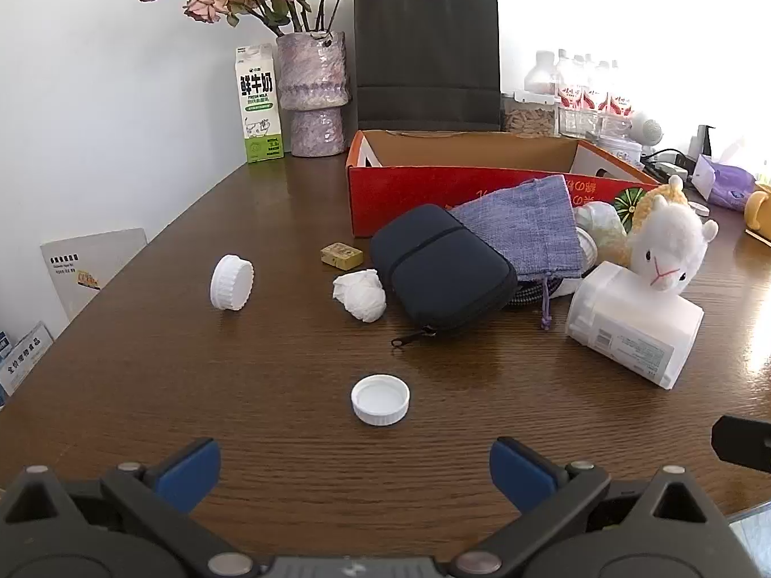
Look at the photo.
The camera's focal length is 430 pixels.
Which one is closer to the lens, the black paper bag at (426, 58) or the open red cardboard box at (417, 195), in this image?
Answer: the open red cardboard box
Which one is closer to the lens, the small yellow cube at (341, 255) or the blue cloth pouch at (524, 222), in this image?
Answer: the blue cloth pouch
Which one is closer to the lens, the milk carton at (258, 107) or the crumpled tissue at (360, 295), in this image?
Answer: the crumpled tissue
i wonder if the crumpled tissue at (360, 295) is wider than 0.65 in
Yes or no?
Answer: yes
